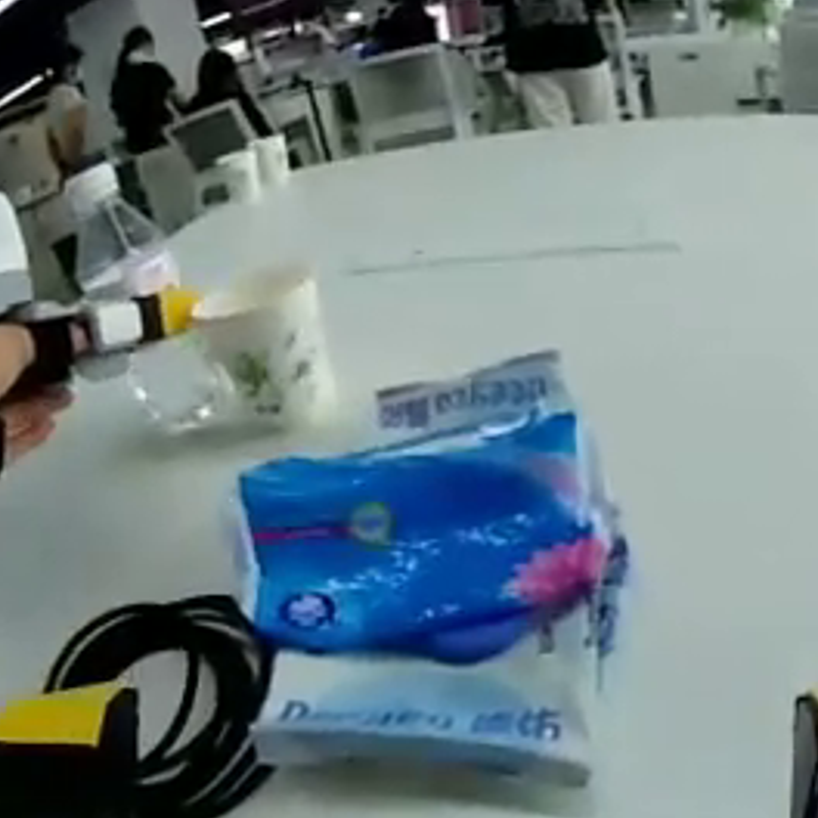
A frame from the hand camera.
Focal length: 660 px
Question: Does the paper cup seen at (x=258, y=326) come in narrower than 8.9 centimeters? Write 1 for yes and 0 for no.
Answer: 1

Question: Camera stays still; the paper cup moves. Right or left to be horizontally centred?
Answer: right

